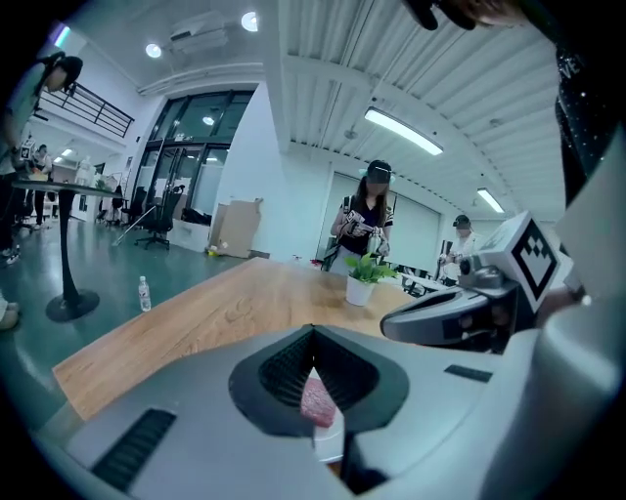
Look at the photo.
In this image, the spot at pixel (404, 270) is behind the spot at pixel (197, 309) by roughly 3.35 meters.
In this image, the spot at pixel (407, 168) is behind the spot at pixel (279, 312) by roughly 2.37 meters.
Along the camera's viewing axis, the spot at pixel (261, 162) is 2.82 meters out.
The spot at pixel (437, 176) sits 2.53 meters from the camera.
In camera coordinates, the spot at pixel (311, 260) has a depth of 3.18 meters.
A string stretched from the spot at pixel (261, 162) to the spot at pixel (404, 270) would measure 4.41 meters.
